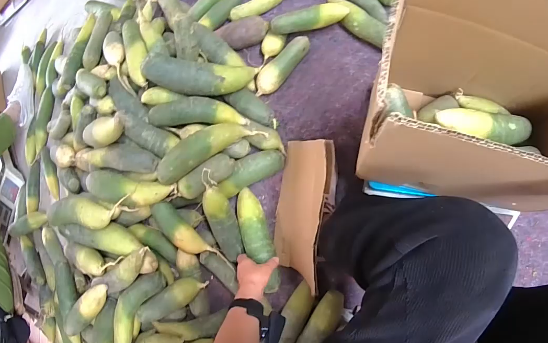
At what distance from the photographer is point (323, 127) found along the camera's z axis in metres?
0.680

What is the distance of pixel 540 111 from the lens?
396 millimetres

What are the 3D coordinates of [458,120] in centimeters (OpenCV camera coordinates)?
(25.2, -7.3, 39.1)

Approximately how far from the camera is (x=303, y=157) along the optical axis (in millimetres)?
597

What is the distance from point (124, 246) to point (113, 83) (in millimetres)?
354

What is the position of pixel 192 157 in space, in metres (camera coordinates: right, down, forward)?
(-0.159, -0.026, 0.609)

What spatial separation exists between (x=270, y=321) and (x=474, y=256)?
0.371 m

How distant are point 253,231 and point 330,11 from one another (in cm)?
49.1

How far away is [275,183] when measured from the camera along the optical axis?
701mm

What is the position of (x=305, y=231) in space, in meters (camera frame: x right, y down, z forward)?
(0.054, 0.107, 0.569)

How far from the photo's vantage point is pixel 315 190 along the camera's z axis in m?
0.531

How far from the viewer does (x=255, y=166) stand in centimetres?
65.3

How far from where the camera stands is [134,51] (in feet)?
2.143

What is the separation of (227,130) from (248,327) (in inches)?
13.88

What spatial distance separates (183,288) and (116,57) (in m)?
0.534

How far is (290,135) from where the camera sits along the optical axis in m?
0.704

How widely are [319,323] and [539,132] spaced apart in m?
0.561

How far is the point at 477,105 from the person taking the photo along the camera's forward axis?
17.88 inches
